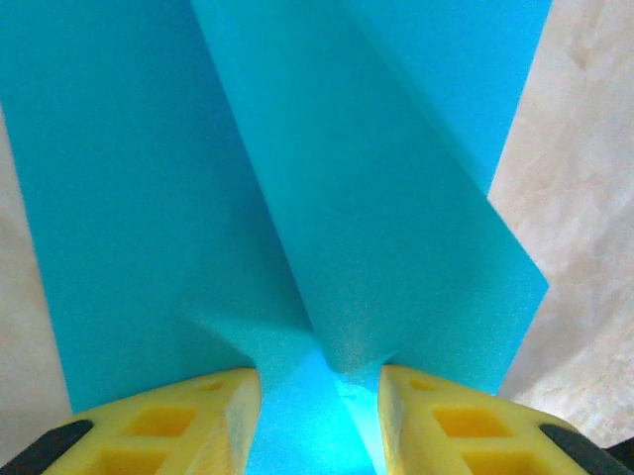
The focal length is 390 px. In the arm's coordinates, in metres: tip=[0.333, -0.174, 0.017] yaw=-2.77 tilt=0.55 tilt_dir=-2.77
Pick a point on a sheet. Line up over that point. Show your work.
Sheet: at (347, 199)
Spot straight below the gripper: (310, 378)
Gap right in the image ≈ 0.009 m
Gap up in the image ≈ 0.044 m
Image right, in the arm's axes = (cos(yaw), sin(yaw)) = (cos(-2.77), sin(-2.77)) = (-0.932, -0.363)
Image up, in the arm's axes = (-sin(yaw), cos(yaw)) = (0.363, -0.932)
Move = gap right · image right + gap up · image up = 0.009 · (-0.932, -0.363) + 0.044 · (0.363, -0.932) = (0.008, -0.044) m
New position = tip + move = (0.333, -0.174) + (0.008, -0.044) = (0.341, -0.218) m
Length of the move = √(0.008² + (-0.044)²) = 0.045 m
Lined up already (within 0.02 m)? 0.045 ≥ 0.02, so no
